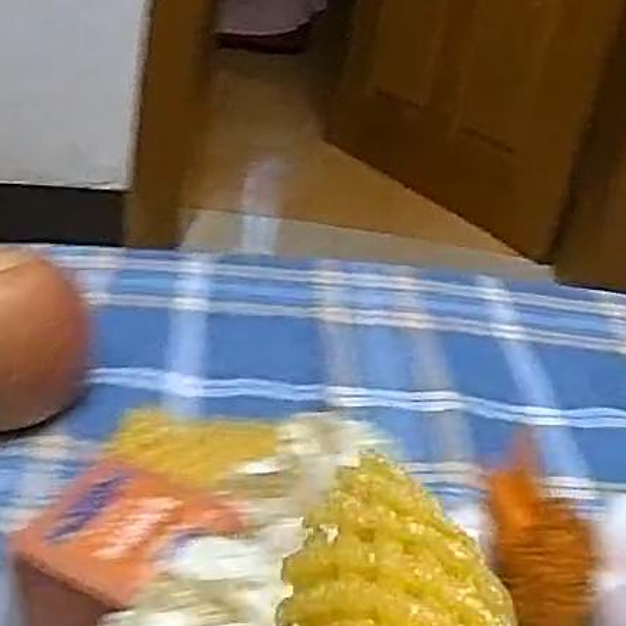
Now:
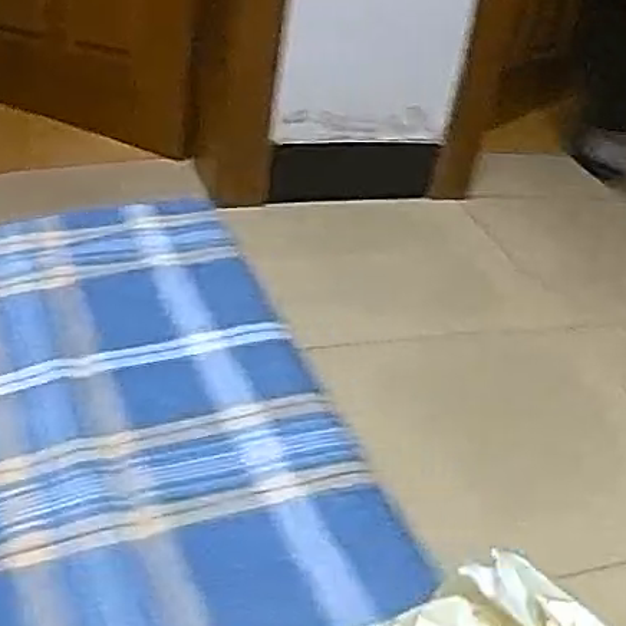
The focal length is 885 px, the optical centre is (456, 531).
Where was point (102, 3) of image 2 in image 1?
[491, 96]
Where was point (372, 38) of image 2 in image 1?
out of view
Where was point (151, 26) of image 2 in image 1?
[537, 130]
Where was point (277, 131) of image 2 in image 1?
out of view
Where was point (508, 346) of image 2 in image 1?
out of view
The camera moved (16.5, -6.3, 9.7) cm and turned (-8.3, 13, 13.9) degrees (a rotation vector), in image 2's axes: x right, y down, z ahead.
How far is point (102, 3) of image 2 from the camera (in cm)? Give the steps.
In image 1: (491, 96)
Lens distortion: too large to triangulate
Depth ≈ 149.6 cm
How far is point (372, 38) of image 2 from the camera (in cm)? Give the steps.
In image 1: out of view, so can't triangulate
Depth ≈ 141.3 cm
